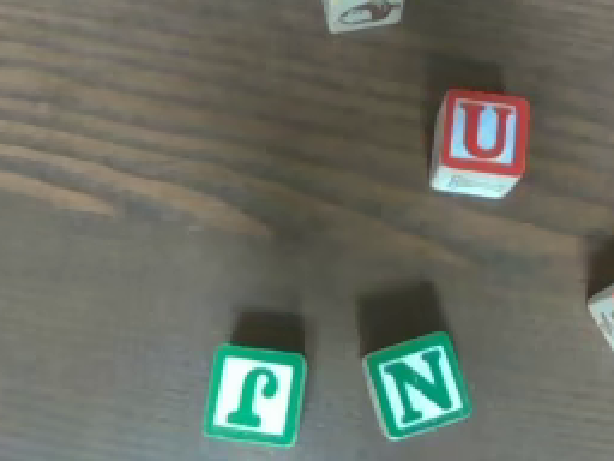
**Question:** Planning a pinch grasp: is the green-edged block at [416, 378] narrower than the 0.02 meters finger gap?
Options: No | Yes
**Answer:** No

**Question:** Let me know the depth of the green-edged block at [416, 378].
Options: 0.482 meters | 0.258 meters
**Answer:** 0.258 meters

